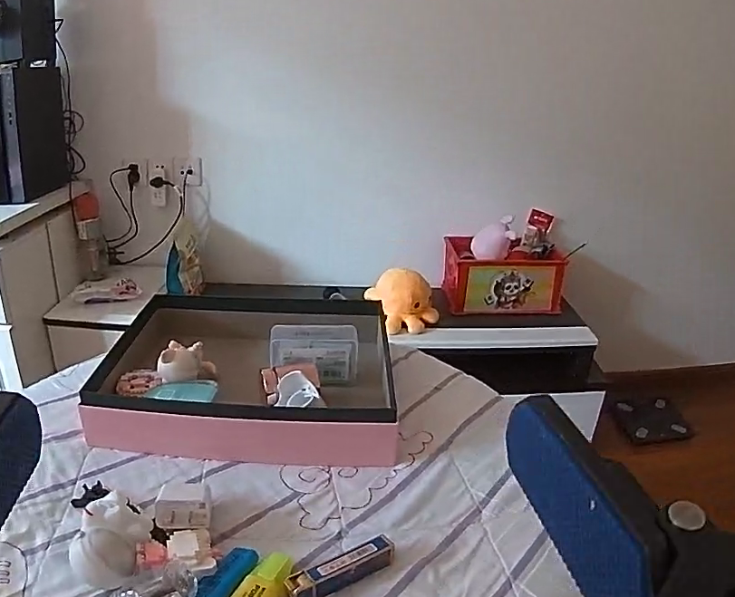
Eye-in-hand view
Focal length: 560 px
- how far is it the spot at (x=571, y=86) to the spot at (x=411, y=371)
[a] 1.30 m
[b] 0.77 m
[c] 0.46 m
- a
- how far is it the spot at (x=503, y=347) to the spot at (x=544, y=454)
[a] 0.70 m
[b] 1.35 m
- b
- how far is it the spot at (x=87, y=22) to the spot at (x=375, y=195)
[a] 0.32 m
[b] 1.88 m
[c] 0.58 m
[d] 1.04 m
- d
